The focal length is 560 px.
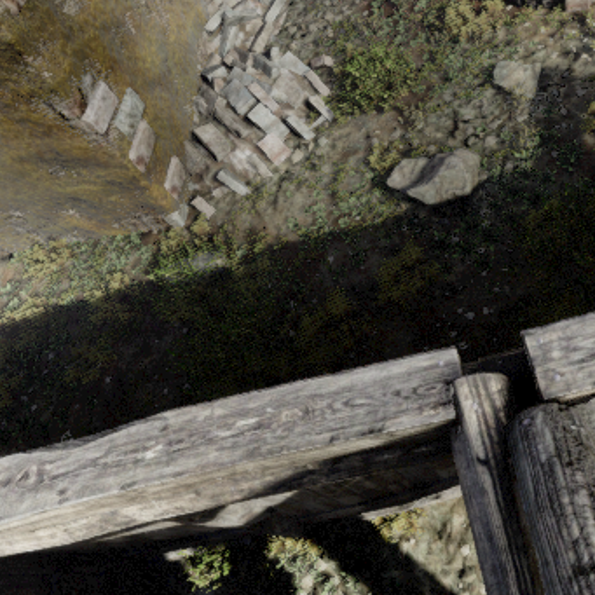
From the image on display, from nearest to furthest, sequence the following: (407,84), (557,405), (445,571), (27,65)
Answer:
(557,405) → (445,571) → (27,65) → (407,84)

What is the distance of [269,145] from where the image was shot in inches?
368

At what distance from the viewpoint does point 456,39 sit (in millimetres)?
8914

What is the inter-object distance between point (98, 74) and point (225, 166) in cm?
237

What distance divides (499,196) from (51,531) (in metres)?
6.16

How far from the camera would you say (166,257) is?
907 cm

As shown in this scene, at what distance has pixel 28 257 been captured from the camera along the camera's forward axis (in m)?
10.4

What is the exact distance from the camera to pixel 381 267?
24.3ft

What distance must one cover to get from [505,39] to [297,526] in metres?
7.82

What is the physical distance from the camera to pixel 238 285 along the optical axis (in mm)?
8479

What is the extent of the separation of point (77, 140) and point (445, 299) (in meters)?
5.37

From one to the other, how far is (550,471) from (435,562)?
4.41m

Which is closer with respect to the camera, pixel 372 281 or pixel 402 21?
pixel 372 281

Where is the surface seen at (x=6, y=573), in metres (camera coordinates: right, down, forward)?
(-2.44, 2.36, 5.39)

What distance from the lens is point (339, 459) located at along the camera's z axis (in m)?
3.30

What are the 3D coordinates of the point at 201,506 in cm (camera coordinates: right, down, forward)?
(-56, 128, 364)

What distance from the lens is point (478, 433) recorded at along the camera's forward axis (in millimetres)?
2627

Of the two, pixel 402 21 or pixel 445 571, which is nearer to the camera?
pixel 445 571

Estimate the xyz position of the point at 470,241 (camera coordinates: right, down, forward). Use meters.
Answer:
(2.33, -0.75, 7.16)

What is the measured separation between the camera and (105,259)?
9820mm

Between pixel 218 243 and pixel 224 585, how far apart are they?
187 inches

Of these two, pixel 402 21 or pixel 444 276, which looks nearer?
pixel 444 276

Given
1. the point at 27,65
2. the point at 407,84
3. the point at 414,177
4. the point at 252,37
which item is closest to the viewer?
the point at 27,65
